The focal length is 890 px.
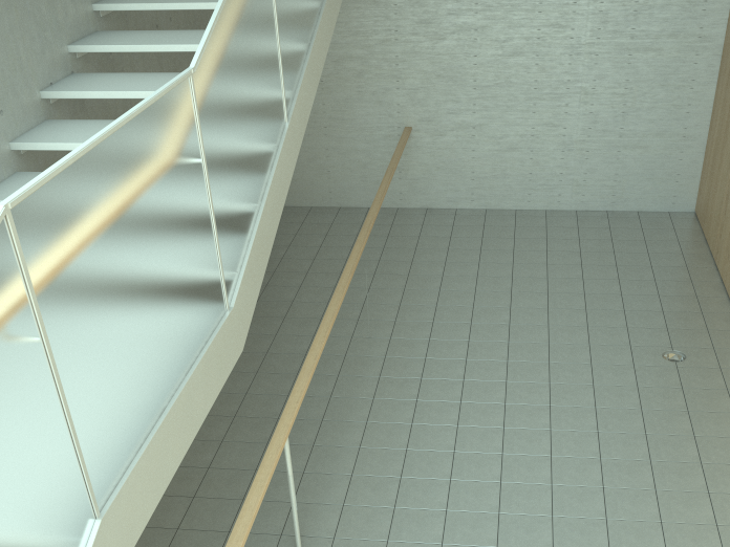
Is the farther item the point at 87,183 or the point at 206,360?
the point at 206,360

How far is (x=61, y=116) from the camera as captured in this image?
6000 mm

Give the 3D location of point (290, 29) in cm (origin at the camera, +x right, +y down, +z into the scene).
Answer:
(-40, -128, 538)

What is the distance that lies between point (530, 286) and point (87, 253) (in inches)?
232

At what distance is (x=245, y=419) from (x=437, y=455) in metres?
1.45

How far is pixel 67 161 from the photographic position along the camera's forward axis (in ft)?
8.96

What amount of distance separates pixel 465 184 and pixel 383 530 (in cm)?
559

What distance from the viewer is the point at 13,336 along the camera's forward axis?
7.84 feet

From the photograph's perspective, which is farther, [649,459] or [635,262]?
[635,262]

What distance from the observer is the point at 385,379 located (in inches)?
268

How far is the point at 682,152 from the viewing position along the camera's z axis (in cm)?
960

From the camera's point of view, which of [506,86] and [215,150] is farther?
[506,86]

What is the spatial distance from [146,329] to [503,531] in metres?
2.76

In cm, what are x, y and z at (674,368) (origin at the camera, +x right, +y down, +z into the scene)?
(237, 71, 677)

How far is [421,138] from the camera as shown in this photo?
998cm

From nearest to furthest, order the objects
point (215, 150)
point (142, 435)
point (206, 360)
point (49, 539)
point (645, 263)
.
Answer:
point (49, 539) < point (142, 435) < point (206, 360) < point (215, 150) < point (645, 263)

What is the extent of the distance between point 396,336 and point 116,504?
15.4 ft

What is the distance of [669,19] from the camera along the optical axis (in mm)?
9169

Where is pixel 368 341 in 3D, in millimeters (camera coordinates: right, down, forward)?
(30, 555, 7420)

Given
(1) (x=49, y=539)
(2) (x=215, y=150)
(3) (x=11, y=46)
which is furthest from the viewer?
(3) (x=11, y=46)

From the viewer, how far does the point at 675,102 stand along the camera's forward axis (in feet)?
30.9

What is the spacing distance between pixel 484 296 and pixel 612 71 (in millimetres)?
2846

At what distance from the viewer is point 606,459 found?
5710 millimetres
